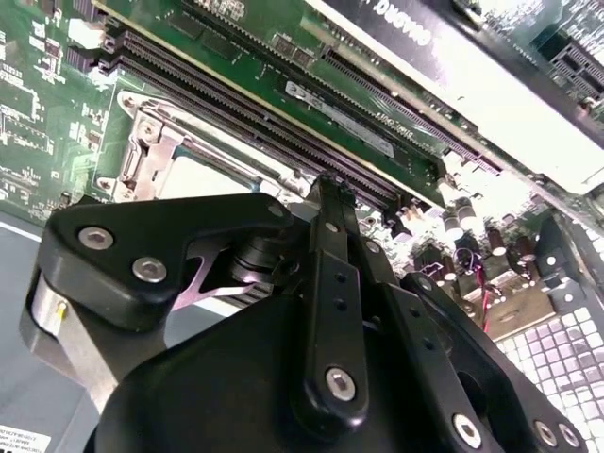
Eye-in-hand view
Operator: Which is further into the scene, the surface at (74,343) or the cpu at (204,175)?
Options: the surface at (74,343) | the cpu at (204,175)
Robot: the cpu at (204,175)
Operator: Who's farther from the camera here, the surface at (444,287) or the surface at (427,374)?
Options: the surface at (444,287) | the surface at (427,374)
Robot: the surface at (444,287)
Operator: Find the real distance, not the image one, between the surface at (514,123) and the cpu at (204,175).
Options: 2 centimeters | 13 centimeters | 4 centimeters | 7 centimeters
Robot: 13 centimeters
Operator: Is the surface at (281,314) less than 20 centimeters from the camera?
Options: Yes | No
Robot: Yes
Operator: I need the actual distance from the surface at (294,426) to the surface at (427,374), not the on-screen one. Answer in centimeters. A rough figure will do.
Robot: 3 centimeters
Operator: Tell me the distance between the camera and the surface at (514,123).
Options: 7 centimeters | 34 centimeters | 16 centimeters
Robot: 7 centimeters
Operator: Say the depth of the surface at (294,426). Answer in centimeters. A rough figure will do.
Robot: 6 centimeters
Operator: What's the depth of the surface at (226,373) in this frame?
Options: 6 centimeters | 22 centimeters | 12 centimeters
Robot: 6 centimeters
